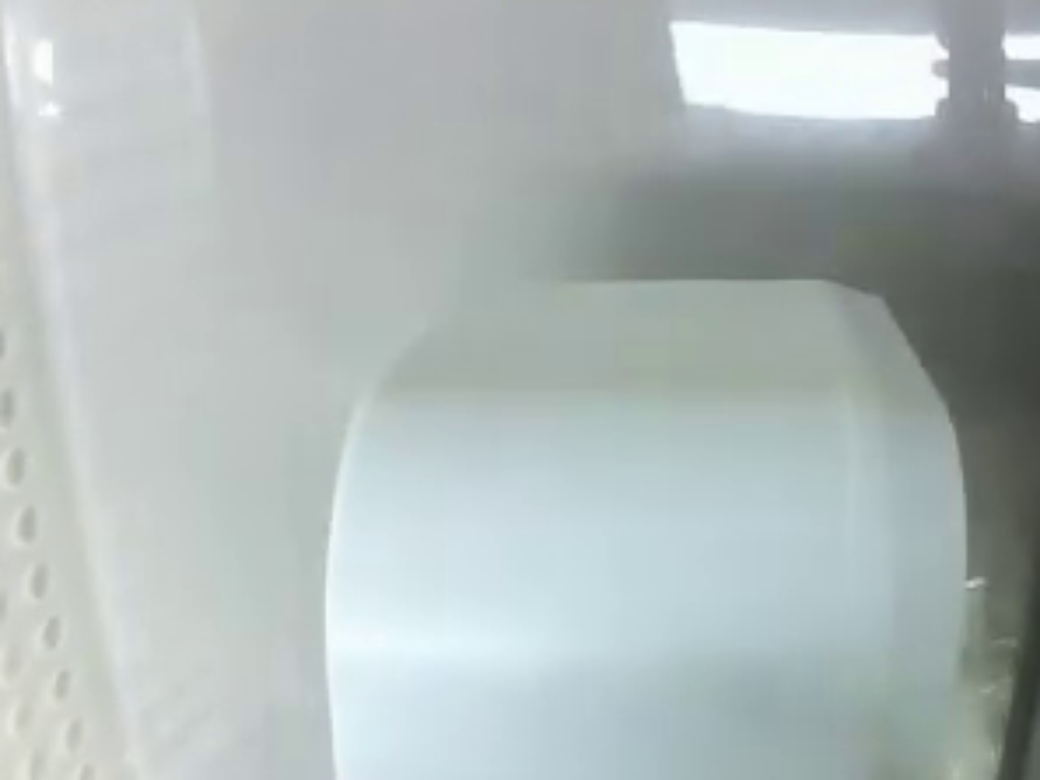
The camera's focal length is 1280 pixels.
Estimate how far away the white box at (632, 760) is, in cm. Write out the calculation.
True size: about 4.1 cm
Edges: (337, 760), (943, 760)
Size in the image = 943 - 337 = 606 px
Depth = focal length * true size / size in the image = 1280 * 4.1 / 606 = 8.7 cm
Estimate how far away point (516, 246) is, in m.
0.19
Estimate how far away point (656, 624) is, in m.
0.08
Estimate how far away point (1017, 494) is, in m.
0.17
